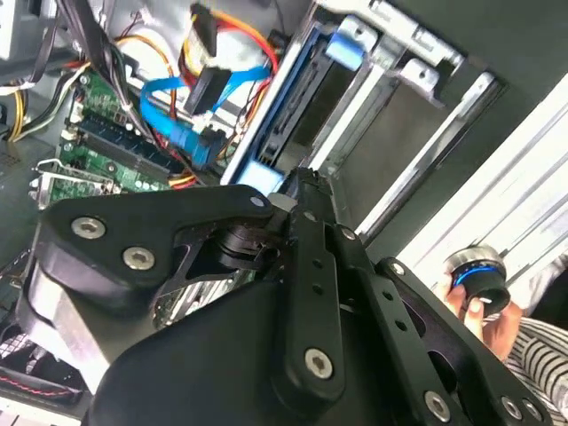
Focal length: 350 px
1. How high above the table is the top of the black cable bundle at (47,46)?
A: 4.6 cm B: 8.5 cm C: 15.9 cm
B: 8.5 cm
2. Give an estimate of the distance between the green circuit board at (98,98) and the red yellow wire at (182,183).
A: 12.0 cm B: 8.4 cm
A: 12.0 cm
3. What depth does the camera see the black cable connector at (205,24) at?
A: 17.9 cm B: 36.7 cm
A: 17.9 cm
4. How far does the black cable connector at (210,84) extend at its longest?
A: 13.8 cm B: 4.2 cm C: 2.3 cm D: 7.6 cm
C: 2.3 cm
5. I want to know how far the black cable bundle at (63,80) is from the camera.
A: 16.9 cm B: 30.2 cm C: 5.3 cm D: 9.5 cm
B: 30.2 cm
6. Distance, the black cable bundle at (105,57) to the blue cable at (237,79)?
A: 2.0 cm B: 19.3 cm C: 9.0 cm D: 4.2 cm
C: 9.0 cm
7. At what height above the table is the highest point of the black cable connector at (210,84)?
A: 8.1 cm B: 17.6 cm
B: 17.6 cm
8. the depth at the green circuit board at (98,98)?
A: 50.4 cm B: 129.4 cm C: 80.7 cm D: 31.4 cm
D: 31.4 cm
